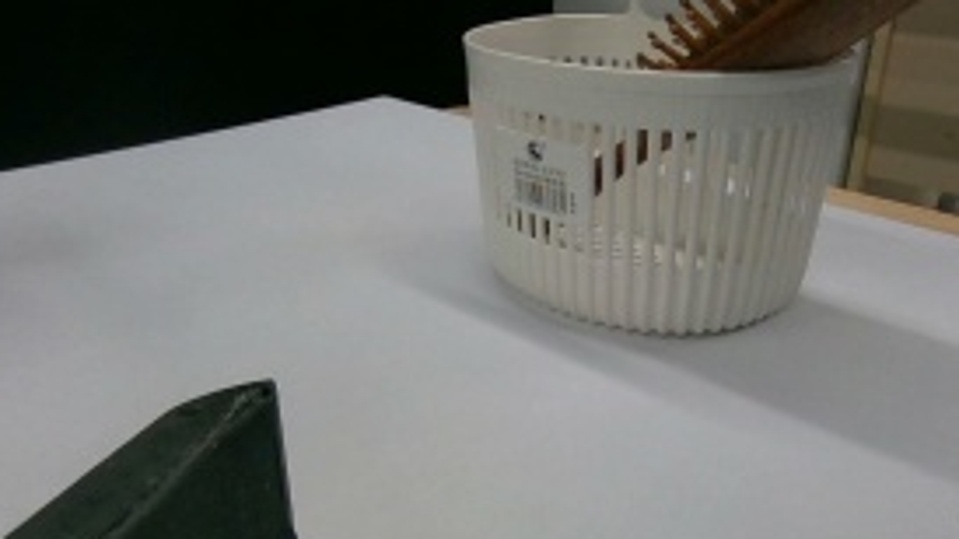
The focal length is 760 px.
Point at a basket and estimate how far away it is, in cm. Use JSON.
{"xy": [652, 169], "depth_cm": 26.0}
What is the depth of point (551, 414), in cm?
25.5
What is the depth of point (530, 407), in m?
0.26
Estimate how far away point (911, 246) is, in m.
0.38
